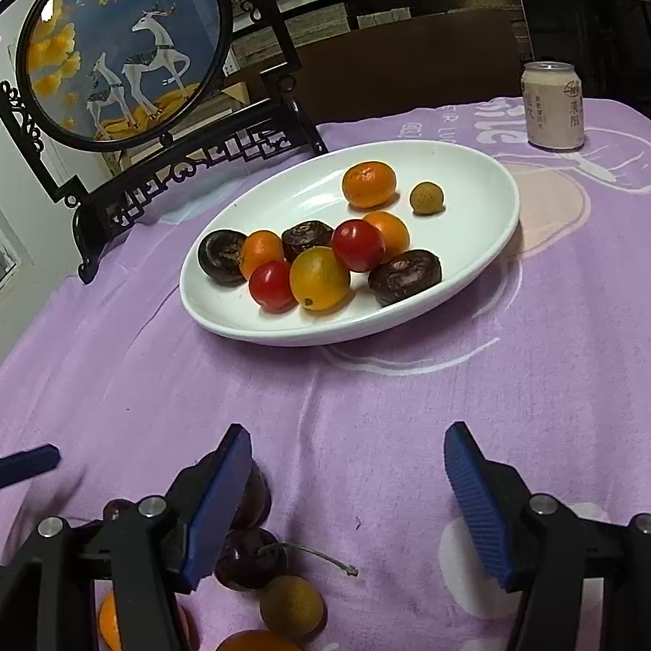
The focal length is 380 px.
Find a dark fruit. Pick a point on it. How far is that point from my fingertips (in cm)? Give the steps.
Where the fingertips would meet: pixel (353, 438), depth ≈ 12.9 cm
Dark fruit: pixel (416, 270), depth ≈ 20.1 cm
Forward = object depth − fingertip depth = 20.1 − 12.9 = 7.2 cm
Right of the fingertips ≈ 3.4 cm
Down from the fingertips ≈ -7.0 cm
Distance = √(forward² + right² + down²) = √(7.2² + 3.4² + (-7.0)²) = 10.6 cm
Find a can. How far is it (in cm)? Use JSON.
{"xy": [550, 85], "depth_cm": 27.1}
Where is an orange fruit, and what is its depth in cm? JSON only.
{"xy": [367, 183], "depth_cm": 28.9}
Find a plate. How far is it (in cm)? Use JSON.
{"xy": [478, 220], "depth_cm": 25.1}
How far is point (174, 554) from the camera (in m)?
0.064
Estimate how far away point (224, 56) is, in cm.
36.9
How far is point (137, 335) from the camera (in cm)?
29.6
